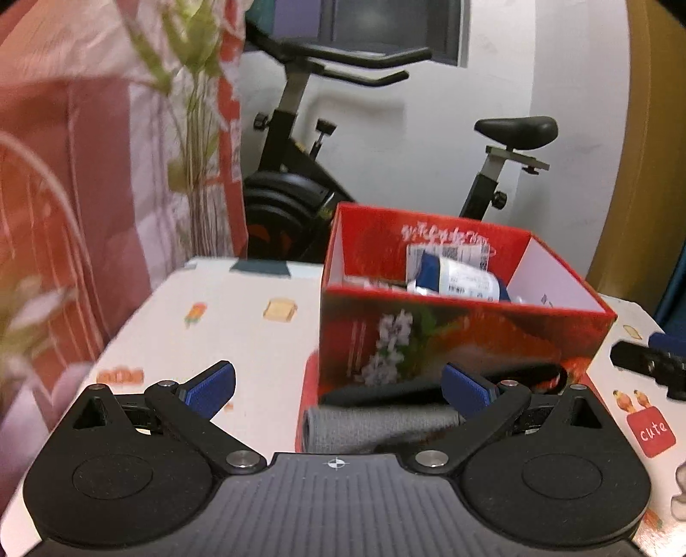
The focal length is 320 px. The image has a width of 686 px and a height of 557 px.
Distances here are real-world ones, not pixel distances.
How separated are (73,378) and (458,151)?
118.2cm

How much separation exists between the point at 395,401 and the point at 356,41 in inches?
48.70

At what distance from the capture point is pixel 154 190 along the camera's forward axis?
15.54 inches

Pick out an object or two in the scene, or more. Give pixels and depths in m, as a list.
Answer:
- blue-and-white soft packet [458,281]: 0.401 m
- red cardboard box [463,338]: 0.251 m
- red-and-white curtain [86,193]: 0.253 m
- table [240,334]: 0.370 m
- rolled grey cloth [377,423]: 0.219 m

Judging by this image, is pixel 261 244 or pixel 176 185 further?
pixel 261 244

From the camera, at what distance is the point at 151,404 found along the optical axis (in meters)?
0.08

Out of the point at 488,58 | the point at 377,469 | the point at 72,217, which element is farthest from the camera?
the point at 488,58

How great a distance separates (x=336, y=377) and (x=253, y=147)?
3.255 feet

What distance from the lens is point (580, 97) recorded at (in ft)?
1.90

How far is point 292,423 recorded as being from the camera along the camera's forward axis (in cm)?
27.1

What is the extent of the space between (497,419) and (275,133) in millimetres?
850

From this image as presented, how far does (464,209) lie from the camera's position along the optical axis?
0.84 meters

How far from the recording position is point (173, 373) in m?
0.30

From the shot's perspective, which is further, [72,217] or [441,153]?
[441,153]

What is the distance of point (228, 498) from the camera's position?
0.152 ft

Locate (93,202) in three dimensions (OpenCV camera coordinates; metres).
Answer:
(-0.273, -0.095, 0.269)

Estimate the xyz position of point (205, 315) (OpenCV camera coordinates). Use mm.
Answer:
(-175, 37, 397)

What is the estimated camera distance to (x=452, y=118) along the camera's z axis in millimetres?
943
